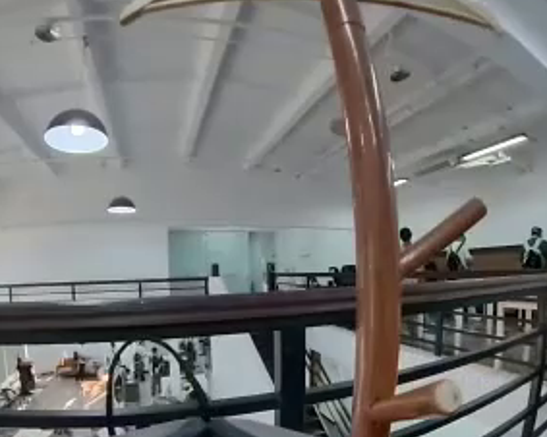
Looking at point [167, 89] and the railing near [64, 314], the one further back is point [167, 89].
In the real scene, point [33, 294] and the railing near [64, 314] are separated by 5.97 m, point to point.
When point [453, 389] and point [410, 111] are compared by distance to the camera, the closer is point [453, 389].
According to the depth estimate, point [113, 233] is 5.27 m from the camera.
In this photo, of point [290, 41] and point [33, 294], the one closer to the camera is point [290, 41].
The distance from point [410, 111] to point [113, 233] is 5.79 m.
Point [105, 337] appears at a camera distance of 0.44 m.
